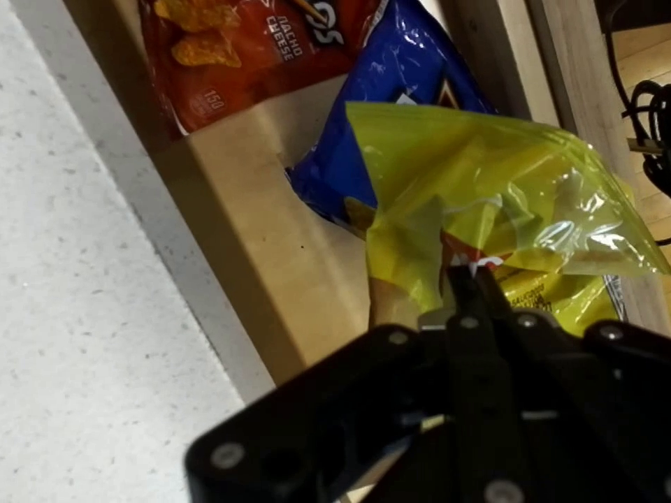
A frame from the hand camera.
Prompt: How far from the camera would you say the blue bag at (390, 91) is in mm?
Response: About 254 millimetres

Prompt: How far from the camera would you say pixel (91, 24) is in mm?
Response: About 314 millimetres

Prompt: How far from the camera would you say pixel (642, 293) is in mm?
Response: About 244 millimetres

